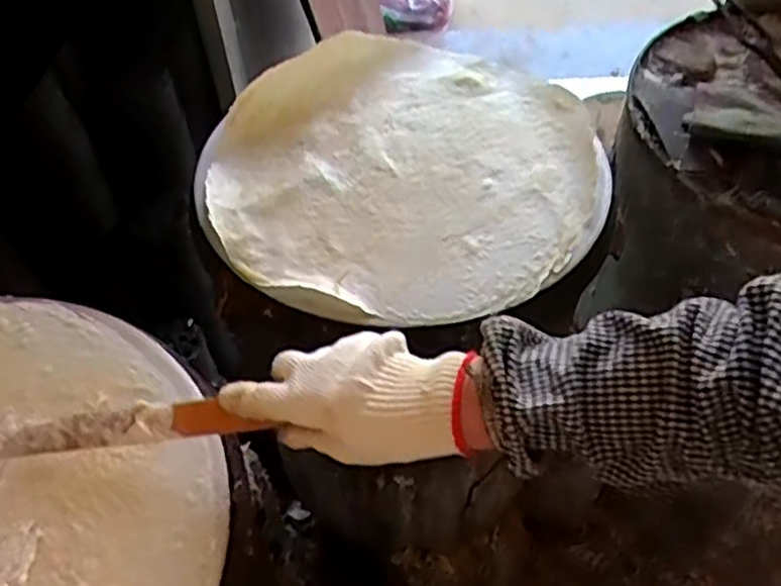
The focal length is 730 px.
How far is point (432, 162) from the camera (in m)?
0.694
